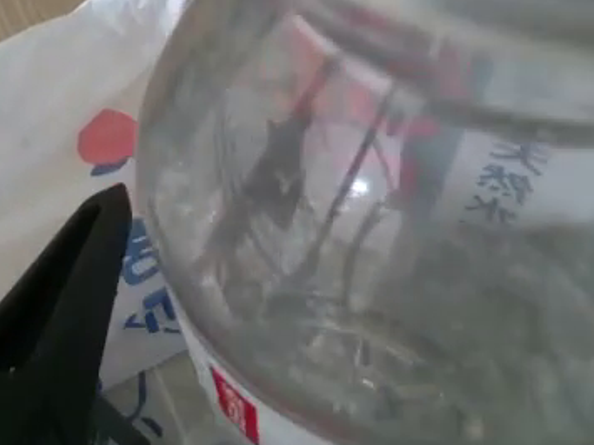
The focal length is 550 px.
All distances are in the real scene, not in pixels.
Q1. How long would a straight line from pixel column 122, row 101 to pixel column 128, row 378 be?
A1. I get 10.0 centimeters.

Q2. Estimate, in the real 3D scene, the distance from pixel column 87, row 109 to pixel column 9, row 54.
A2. I'd say 3.0 centimeters.

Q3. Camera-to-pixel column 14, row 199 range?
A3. Looks like 17.3 centimeters.

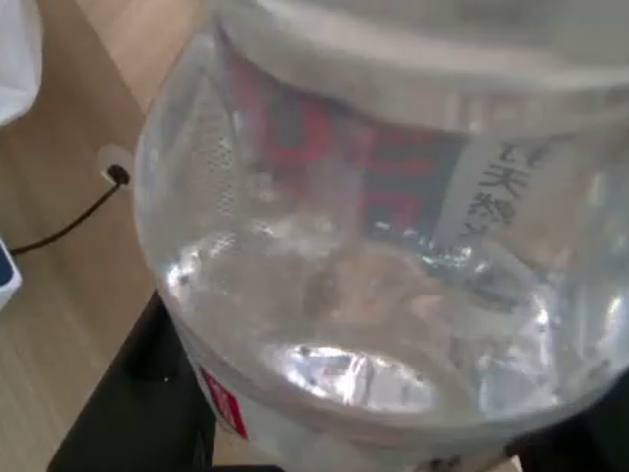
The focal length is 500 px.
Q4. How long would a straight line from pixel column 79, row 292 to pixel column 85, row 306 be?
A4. I get 1.3 centimeters.

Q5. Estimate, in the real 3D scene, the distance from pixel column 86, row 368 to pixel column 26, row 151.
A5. I'd say 21.1 centimeters.

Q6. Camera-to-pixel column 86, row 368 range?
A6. Looks like 38.5 centimeters.

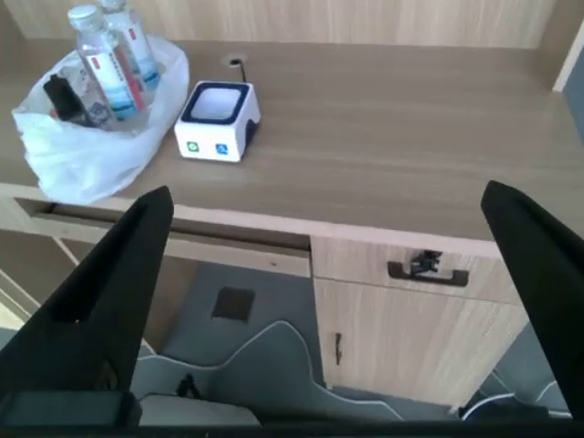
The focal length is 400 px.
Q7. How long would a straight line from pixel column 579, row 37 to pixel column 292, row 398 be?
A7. I get 93.5 centimeters.

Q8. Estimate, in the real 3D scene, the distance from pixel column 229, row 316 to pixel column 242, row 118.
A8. I'd say 71.9 centimeters.

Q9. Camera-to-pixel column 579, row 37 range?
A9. Looks like 57.9 centimeters.

